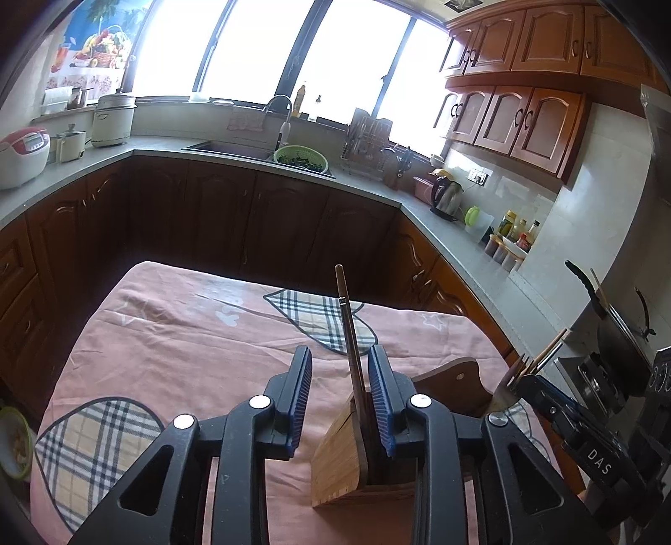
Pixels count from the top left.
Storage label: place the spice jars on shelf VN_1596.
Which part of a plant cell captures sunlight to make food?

The chloroplast

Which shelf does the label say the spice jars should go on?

The spice jars should go on shelf VN_1596.

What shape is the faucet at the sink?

The faucet has a tall, curved neck that arches over like a hook.

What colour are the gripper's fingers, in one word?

Black

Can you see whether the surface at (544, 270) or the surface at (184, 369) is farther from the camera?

The surface at (544, 270) is the farther one.

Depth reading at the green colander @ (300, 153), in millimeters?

I'd say 1283 mm.

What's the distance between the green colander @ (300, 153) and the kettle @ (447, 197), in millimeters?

843 mm or so.

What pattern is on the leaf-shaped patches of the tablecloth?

The patches have a plaid pattern of crossing dark and light lines.

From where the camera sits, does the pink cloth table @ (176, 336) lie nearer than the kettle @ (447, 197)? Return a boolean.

true

